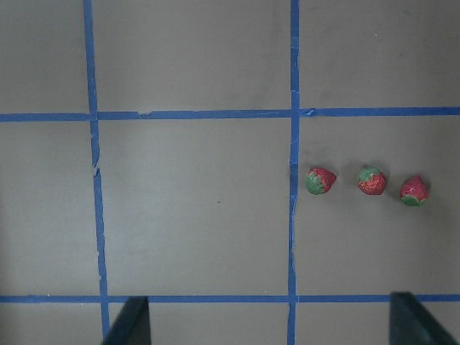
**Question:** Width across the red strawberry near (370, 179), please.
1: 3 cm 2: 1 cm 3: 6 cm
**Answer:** 1

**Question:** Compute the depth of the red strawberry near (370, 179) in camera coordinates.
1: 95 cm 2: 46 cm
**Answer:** 2

